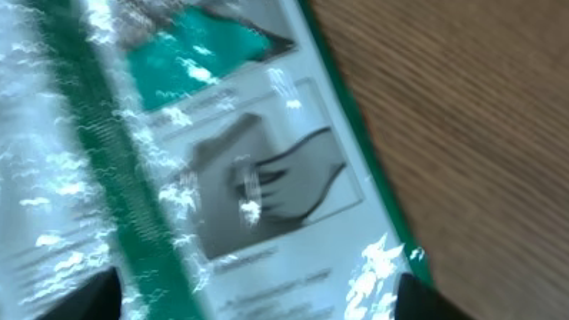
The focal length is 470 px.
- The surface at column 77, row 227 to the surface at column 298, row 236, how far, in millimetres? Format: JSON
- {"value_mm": 74}
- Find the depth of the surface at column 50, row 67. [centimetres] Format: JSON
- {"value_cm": 14.9}
